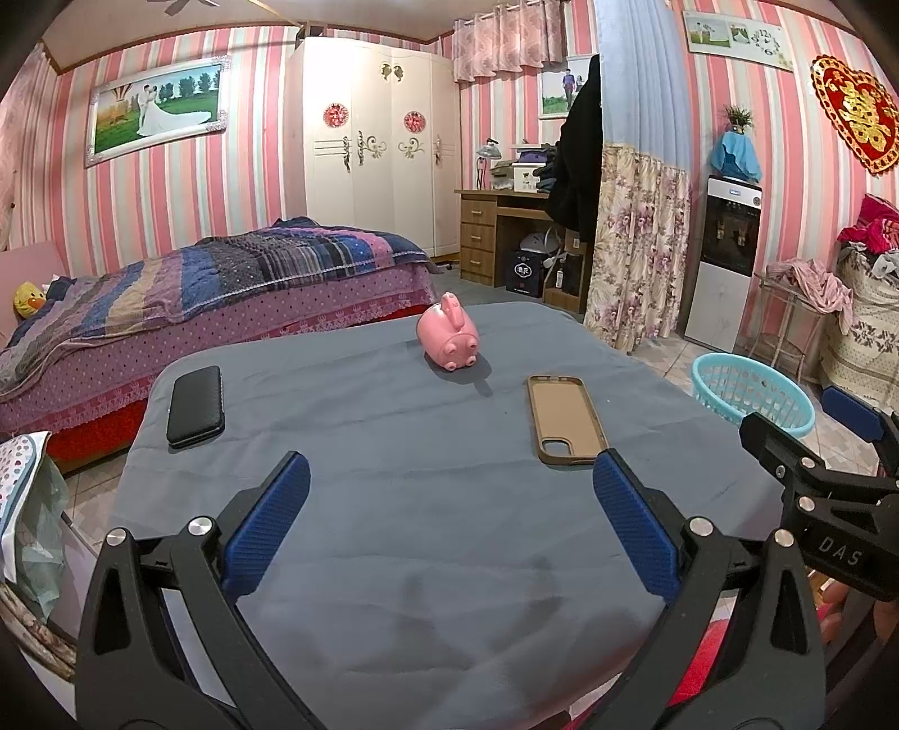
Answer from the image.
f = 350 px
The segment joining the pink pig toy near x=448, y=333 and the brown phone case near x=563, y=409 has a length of 17 cm.
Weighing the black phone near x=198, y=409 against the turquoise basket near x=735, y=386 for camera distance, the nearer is the black phone.
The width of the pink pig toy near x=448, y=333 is 7 cm.
